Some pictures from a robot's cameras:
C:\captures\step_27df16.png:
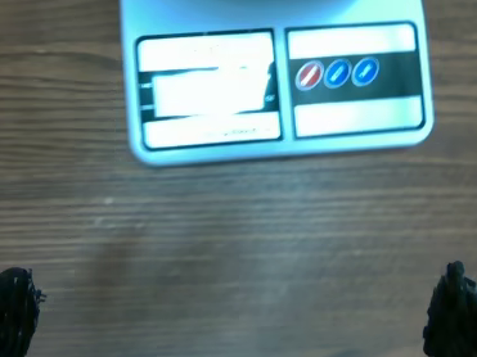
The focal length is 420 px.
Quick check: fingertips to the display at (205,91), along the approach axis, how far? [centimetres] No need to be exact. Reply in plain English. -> The forward offset of the display at (205,91) from the gripper's fingertips along the approach axis is 12 centimetres.
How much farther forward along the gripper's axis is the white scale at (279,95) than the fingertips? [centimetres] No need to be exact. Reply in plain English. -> Along where the gripper points, the separation between its tips and the white scale at (279,95) is 13 centimetres.
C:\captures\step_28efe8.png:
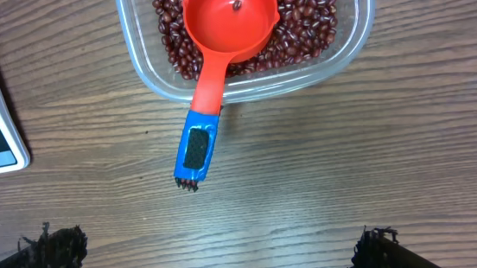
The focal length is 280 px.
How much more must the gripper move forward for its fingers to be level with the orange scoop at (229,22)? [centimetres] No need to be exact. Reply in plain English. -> The forward distance from the fingertips along the gripper's pointing direction to the orange scoop at (229,22) is 14 centimetres.
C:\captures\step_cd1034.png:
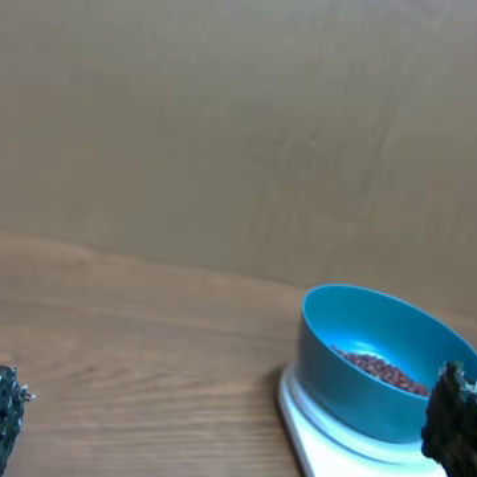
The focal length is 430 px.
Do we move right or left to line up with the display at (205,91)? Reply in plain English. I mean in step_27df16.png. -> Compared with the jaws, the display at (205,91) is off to the left.
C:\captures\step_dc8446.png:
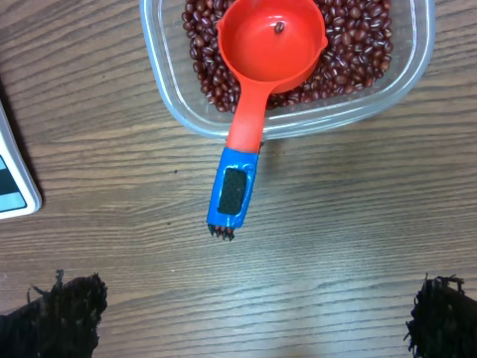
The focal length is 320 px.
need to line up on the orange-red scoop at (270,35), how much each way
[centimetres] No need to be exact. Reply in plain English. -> Getting the TCP in line with the orange-red scoop at (270,35) takes 0 centimetres right and 7 centimetres up.
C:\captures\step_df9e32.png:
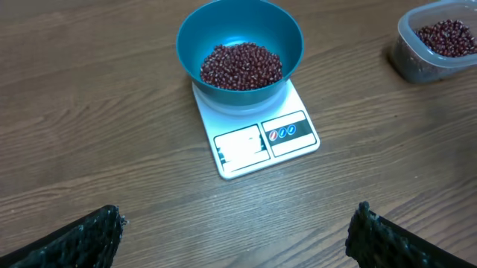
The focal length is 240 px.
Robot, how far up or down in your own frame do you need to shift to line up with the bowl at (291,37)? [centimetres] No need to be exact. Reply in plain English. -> In the wrist view, the vertical jog that puts the tool tip in line with the bowl at (291,37) is 5 centimetres up.
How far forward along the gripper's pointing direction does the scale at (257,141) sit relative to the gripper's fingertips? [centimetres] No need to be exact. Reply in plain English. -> Only counting the approach direction, the scale at (257,141) is forward of the fingertip plane by 24 centimetres.
